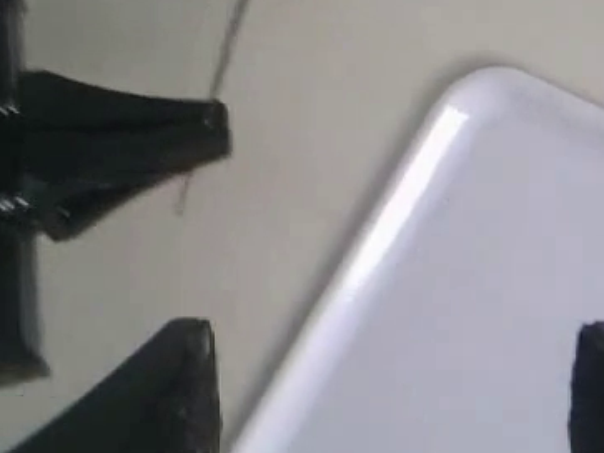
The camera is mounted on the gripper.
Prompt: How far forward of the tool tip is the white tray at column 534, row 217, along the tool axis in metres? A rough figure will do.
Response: The along-axis distance from the fingertips to the white tray at column 534, row 217 works out to 0.20 meters.

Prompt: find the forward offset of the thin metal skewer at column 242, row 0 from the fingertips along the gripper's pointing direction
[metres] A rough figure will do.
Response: The remaining forward travel before the fingers are even with the thin metal skewer at column 242, row 0 is 0.37 meters.

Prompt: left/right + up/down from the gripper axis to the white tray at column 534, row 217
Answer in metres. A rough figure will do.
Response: The in-plane displacement from the gripper axis to the white tray at column 534, row 217 amounts to 0.06 meters right and 0.07 meters down.

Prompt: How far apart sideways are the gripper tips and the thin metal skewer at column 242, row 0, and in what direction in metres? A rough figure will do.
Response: In the left-right direction, the thin metal skewer at column 242, row 0 is displaced from the claw by 0.08 meters left.

